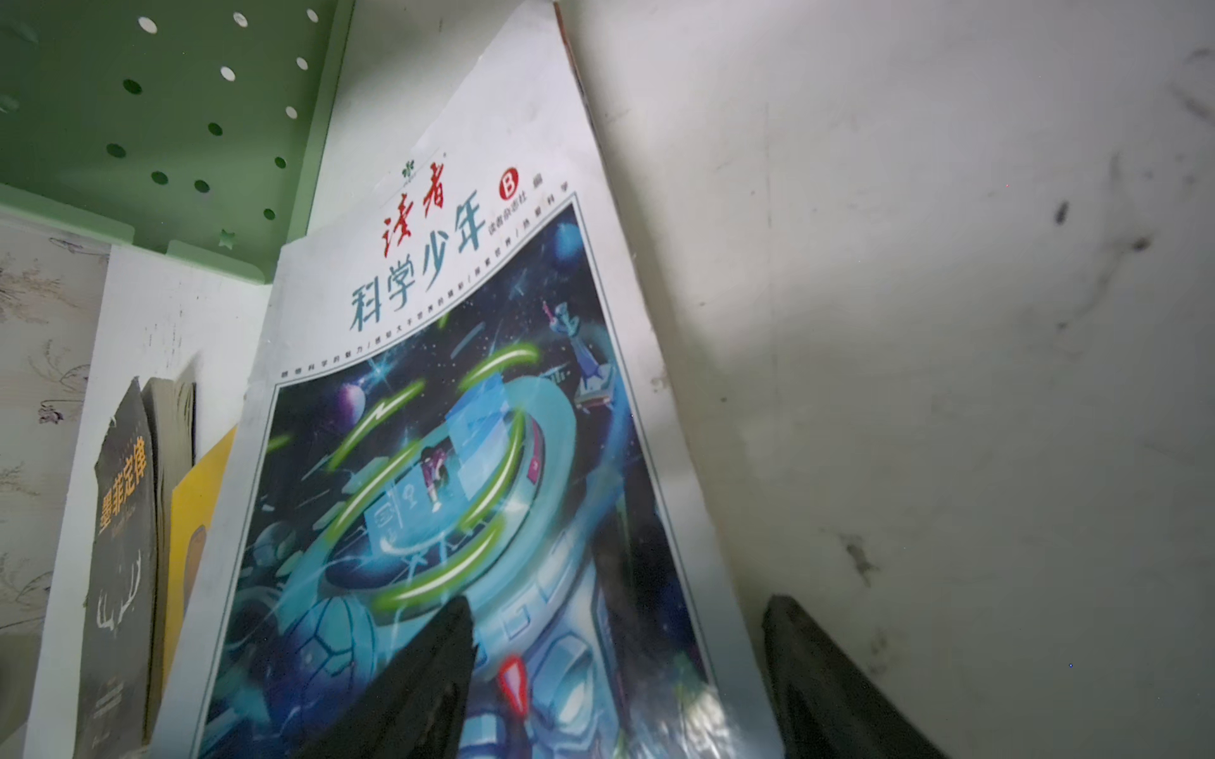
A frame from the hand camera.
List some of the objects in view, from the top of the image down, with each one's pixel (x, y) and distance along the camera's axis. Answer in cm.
- yellow book: [193, 501]; 23.9 cm
- dark gray book: [116, 655]; 26.7 cm

